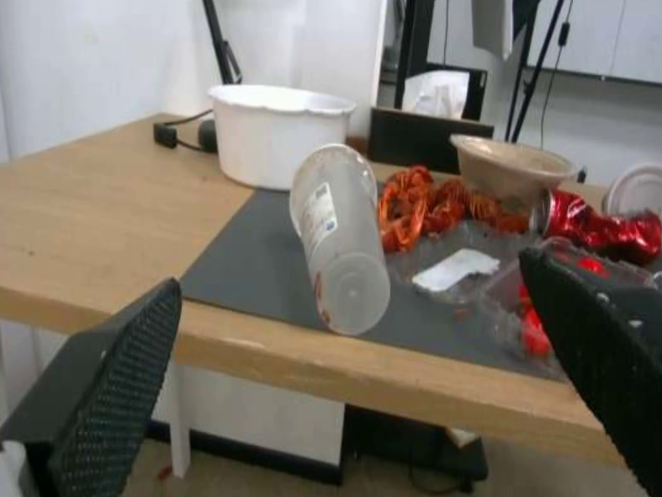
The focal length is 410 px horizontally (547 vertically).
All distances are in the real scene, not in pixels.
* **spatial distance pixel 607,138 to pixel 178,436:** 299.6 centimeters
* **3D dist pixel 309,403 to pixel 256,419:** 15.4 centimeters
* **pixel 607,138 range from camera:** 280.1 centimeters
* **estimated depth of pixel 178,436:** 105.3 centimeters
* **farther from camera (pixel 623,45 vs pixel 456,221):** Pixel 623,45
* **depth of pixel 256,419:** 111.3 centimeters
